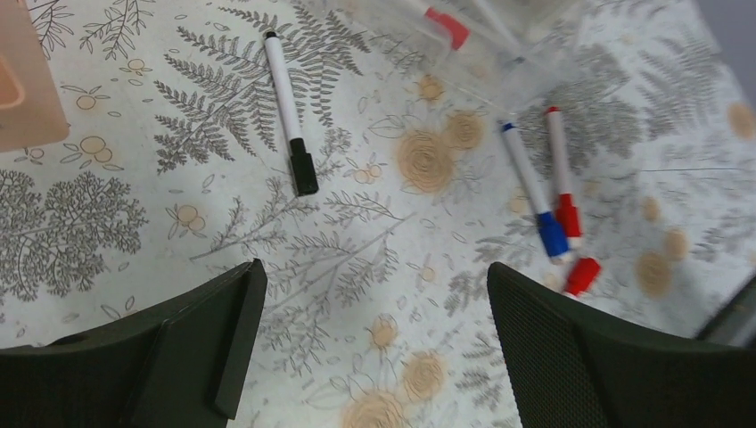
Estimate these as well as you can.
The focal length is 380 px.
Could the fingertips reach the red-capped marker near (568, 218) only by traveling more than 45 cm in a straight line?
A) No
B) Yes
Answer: A
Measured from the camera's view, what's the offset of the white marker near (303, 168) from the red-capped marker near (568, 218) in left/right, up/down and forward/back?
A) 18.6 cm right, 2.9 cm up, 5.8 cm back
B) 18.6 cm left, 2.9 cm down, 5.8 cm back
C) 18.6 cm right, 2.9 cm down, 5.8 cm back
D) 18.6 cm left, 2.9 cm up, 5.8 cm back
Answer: D
